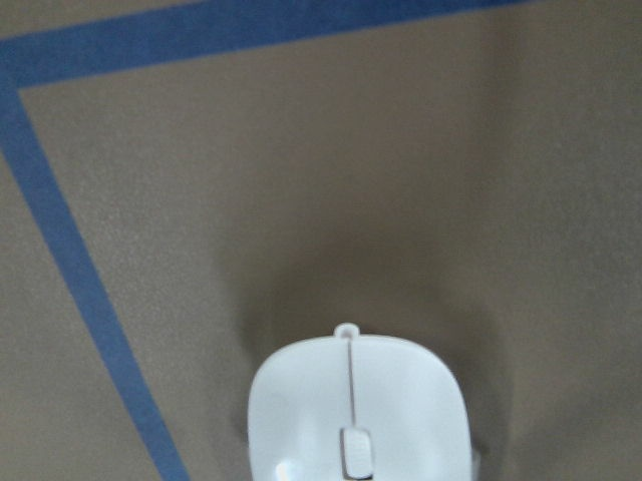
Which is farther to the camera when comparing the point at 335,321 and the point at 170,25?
the point at 335,321

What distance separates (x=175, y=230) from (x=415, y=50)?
7.2cm

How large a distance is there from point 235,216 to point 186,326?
39 mm

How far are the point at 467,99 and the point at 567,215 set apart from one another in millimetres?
39

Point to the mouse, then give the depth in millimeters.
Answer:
[357,411], 119 millimeters

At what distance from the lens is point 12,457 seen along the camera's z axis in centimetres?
16.8

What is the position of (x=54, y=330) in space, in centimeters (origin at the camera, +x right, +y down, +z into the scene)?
(-7.8, 2.6, 13.7)

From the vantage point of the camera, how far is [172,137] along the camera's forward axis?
0.108 meters

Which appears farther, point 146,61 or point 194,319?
point 194,319

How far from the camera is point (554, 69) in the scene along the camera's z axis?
3.79 inches

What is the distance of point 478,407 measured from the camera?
143mm

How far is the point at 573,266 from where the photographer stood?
0.118 metres

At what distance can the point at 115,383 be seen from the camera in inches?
5.75

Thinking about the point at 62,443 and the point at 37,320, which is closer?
the point at 37,320

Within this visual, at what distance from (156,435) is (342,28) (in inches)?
5.46

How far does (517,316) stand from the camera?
126 millimetres

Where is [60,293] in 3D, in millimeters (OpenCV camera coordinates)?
(-73, 14, 130)

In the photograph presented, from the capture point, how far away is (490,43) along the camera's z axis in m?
0.095
